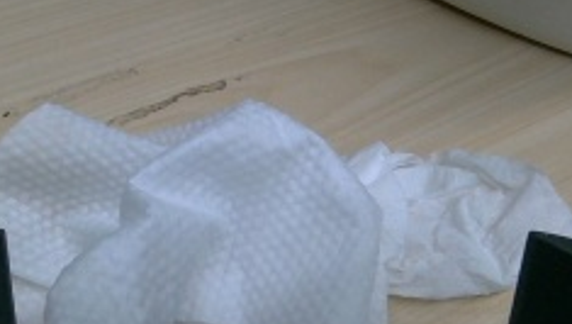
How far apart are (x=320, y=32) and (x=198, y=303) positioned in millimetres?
147

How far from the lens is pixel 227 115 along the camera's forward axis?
0.14 metres

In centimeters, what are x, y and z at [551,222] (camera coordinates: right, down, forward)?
(7.8, 1.9, 16.8)

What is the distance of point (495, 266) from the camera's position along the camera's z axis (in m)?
0.17

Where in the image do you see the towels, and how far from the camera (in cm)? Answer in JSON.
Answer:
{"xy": [234, 215], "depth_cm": 14.2}

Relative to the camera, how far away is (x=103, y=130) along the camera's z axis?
157 mm

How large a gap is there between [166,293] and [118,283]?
0.01 meters

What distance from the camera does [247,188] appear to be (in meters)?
0.14

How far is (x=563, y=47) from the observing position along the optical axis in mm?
241

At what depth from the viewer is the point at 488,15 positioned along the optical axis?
24.9cm

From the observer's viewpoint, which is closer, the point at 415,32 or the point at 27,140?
the point at 27,140

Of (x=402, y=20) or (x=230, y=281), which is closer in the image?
(x=230, y=281)

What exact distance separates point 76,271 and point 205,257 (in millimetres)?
38

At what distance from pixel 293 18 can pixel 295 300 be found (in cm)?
15.4

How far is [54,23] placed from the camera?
23.7cm

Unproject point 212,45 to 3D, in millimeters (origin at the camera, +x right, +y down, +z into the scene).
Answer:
(-33, -51, 235)

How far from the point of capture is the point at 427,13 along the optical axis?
26.0 cm

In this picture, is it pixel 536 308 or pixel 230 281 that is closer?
pixel 536 308
